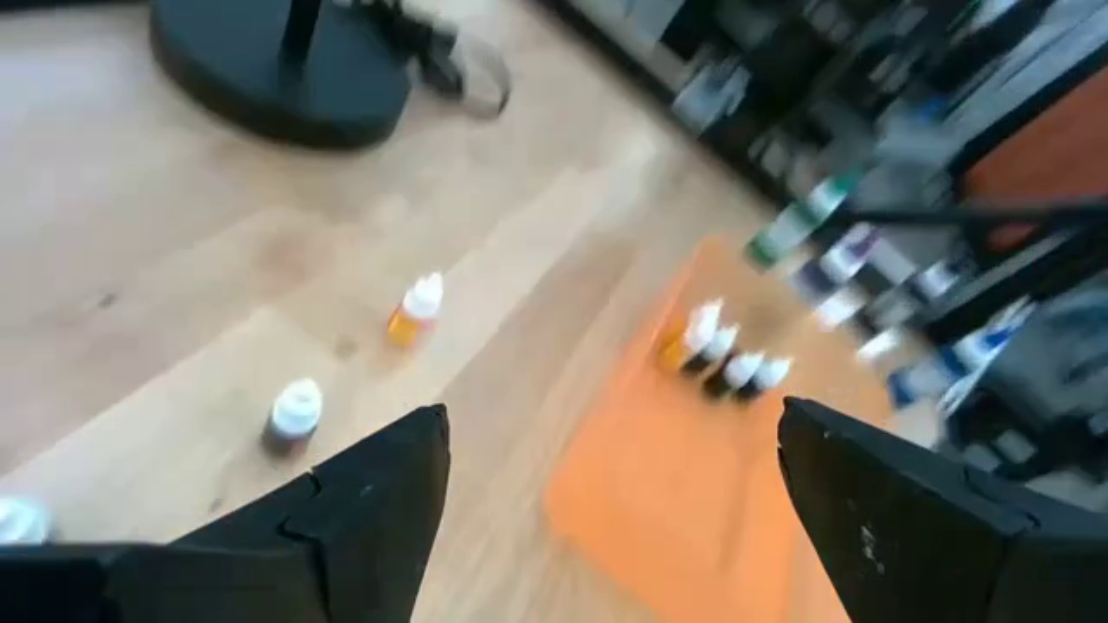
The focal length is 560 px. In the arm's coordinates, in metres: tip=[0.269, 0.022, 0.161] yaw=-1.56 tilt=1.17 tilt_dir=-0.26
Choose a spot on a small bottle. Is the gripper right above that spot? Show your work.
Small bottle: pixel (418, 310)
Where the gripper would land: (349, 618)
Error right in the picture ≈ -0.009 m, ignoring height (the point only appears right of the landing spot because of the viewpoint)
Error up in the picture ≈ 0.135 m
Picture right, in the arm's axes = (cos(yaw), sin(yaw)) = (cos(-1.56), sin(-1.56)) = (0.011, -1.000)
Picture up, in the arm's axes = (-sin(yaw), cos(yaw)) = (1.000, 0.011)
Move = error right * picture right + error up * picture up = -0.009 * (0.011, -1.000) + 0.135 * (1.000, 0.011) = (0.135, 0.010) m
New position = tip + move = (0.269, 0.022) + (0.135, 0.010) = (0.404, 0.032) m
Length of the move = sqrt(0.135^2 + 0.010^2) = 0.135 m
Lined up (within 0.02 m)? 0.135 >= 0.02, so no
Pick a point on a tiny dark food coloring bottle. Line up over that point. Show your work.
Tiny dark food coloring bottle: pixel (733, 374)
Where the gripper would land: (349, 618)
Error right in the picture ≈ 0.223 m
Error up in the picture ≈ 0.185 m
Picture right, in the arm's axes = (cos(yaw), sin(yaw)) = (cos(-1.56), sin(-1.56)) = (0.011, -1.000)
Picture up, in the arm's axes = (-sin(yaw), cos(yaw)) = (1.000, 0.011)
Move = error right * picture right + error up * picture up = 0.223 * (0.011, -1.000) + 0.185 * (1.000, 0.011) = (0.187, -0.221) m
New position = tip + move = (0.269, 0.022) + (0.187, -0.221) = (0.456, -0.199) m
Length of the move = sqrt(0.187^2 + (-0.221)^2) = 0.289 m
Already lined up (within 0.02 m)? 0.289 >= 0.02, so no
